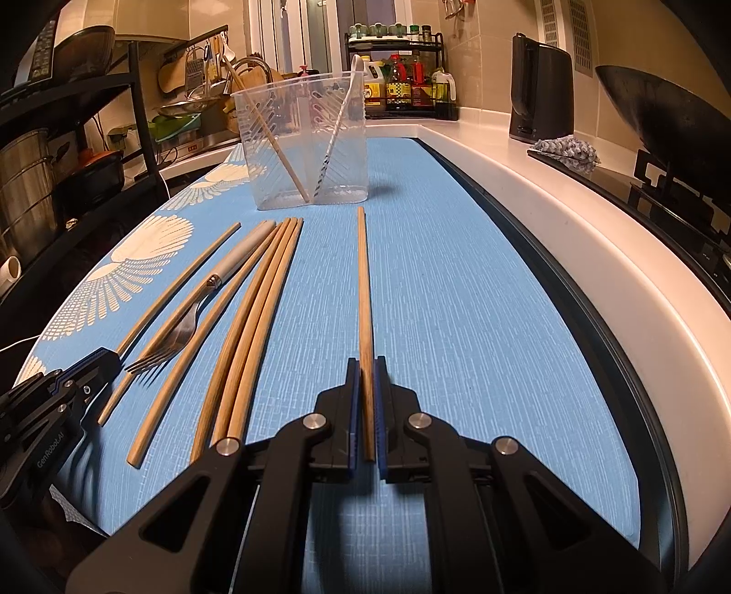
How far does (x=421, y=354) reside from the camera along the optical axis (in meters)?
0.137

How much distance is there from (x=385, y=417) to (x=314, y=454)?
25 millimetres

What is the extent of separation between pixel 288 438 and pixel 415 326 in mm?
100

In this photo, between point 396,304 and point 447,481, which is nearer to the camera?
point 447,481

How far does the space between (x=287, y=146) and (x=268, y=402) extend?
279mm

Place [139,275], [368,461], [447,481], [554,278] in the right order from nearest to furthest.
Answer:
[447,481] < [368,461] < [554,278] < [139,275]

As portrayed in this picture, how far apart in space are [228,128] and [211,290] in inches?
50.92

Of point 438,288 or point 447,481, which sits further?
point 438,288

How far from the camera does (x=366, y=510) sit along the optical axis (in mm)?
81

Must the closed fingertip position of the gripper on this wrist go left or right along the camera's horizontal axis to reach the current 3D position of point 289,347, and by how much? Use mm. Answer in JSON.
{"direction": "left", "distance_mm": 42}

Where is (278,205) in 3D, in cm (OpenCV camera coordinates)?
(-10.6, -11.5, 31.8)

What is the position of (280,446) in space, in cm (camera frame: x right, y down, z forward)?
(-2.2, 3.9, 6.4)

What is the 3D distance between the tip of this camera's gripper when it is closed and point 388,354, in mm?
17

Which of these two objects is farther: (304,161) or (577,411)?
(304,161)

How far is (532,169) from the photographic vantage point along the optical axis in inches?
9.35

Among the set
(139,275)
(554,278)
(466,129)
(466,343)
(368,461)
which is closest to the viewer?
(368,461)

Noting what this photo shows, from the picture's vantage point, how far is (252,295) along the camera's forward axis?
0.175 metres

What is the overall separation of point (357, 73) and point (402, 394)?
0.295 m

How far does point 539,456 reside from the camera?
8.6cm

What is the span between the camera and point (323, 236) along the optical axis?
0.801 feet

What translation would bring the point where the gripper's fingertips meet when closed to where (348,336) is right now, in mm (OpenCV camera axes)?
(-10, -17, 21)

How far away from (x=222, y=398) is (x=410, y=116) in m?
1.130

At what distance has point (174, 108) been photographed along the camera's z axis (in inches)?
29.36

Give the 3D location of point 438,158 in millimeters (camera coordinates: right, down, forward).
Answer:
(140, -271, 476)

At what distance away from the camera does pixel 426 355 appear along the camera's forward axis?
13.6cm

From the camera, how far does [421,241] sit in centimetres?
22.2

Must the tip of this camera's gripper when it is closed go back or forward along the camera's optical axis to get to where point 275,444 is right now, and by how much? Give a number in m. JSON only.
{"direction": "back", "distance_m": 0.064}
